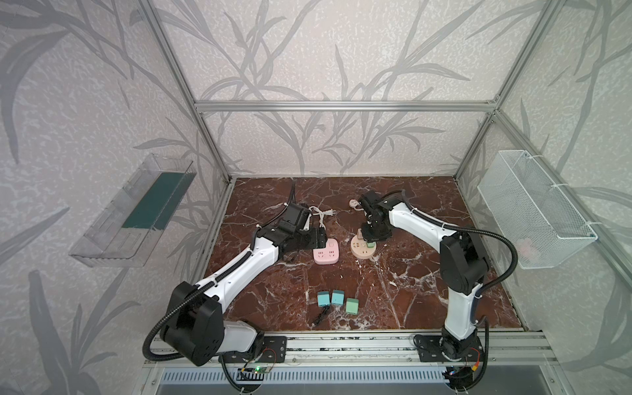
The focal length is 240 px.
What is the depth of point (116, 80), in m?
0.646
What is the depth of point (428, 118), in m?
1.045
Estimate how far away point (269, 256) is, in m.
0.557
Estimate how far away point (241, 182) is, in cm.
122.6
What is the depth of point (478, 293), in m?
0.552
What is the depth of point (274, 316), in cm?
82.0
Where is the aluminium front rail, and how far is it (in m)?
(506, 348), 0.769 m
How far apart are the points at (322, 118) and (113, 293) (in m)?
0.895
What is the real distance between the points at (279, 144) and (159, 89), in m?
0.482
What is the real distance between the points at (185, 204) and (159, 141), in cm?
25.7
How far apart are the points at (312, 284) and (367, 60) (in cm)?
83.1
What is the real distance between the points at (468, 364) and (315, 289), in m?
0.525
